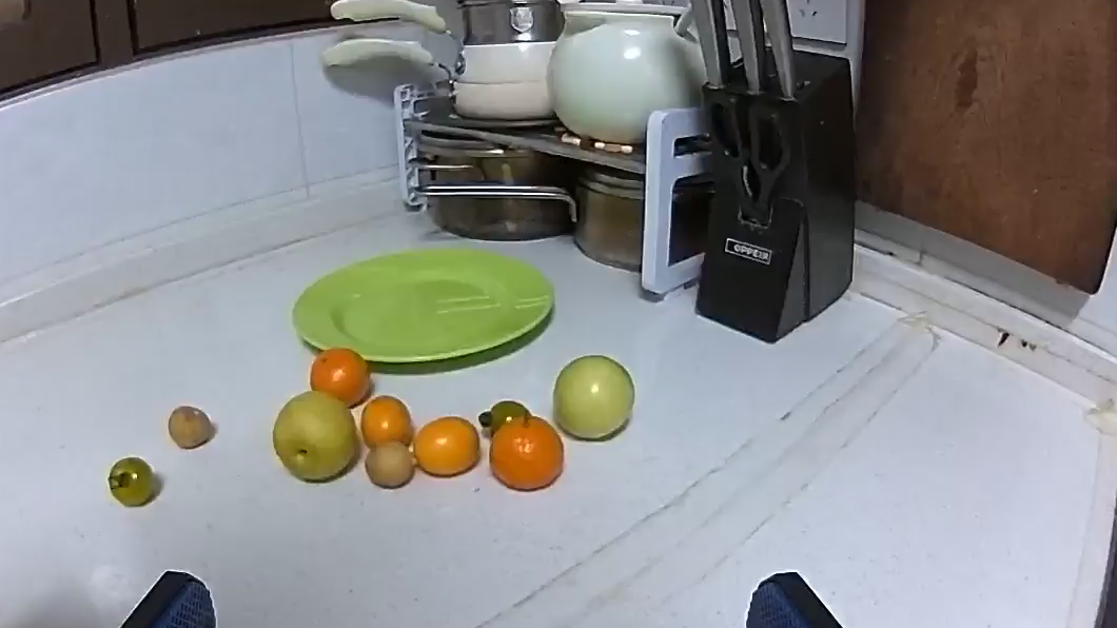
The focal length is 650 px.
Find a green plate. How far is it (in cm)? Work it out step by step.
Pixel: (451, 301)
Edges: (293, 317), (554, 295)
Size in pixels = √((554 − 293)² + (317 − 295)²) = 262 px
Actual size ≈ 22.0 cm
Depth = focal length × actual size / size in pixels = 650 × 22.0 / 262 = 54.6 cm
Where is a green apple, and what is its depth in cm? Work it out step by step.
Pixel: (591, 392)
Edges: (594, 355), (594, 439)
Size in pixels = 439 − 355 = 84 px
Actual size ≈ 5.0 cm
Depth = focal length × actual size / size in pixels = 650 × 5.0 / 84 = 38.7 cm
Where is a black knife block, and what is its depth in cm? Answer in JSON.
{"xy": [779, 259], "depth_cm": 46.1}
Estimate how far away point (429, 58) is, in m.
0.673
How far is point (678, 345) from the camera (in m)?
0.494
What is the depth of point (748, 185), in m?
0.455
